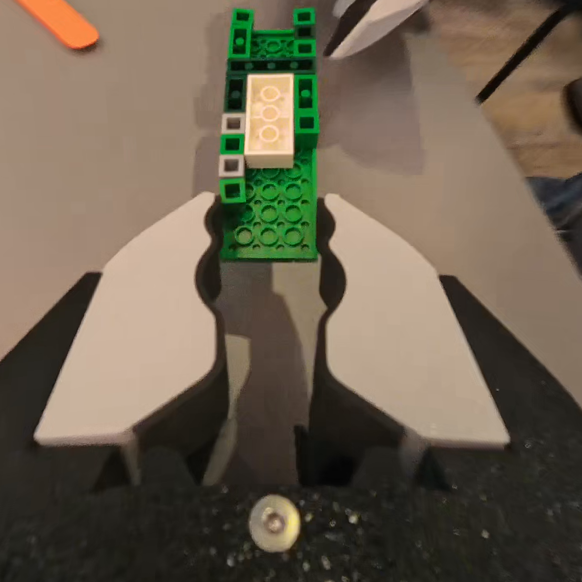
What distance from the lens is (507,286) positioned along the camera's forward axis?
21.3 cm

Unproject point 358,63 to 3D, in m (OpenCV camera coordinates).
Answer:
(0.041, -0.139, 0.241)

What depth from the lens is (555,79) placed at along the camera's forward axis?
1527 mm

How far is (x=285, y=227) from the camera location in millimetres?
134

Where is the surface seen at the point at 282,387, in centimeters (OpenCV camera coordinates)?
(-0.4, 3.4, 16.6)

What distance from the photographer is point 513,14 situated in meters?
1.61

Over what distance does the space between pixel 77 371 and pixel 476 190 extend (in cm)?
22.1

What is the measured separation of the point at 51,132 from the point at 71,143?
0.01m

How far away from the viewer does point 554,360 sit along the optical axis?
20.6 centimetres

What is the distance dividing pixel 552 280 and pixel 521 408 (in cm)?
18.1

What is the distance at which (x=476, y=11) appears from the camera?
155.4 cm

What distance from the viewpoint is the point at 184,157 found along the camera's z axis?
0.19 m

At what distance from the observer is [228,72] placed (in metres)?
0.14

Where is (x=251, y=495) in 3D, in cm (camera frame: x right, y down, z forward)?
(-0.5, 2.4, 5.6)

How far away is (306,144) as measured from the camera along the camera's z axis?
0.450ft
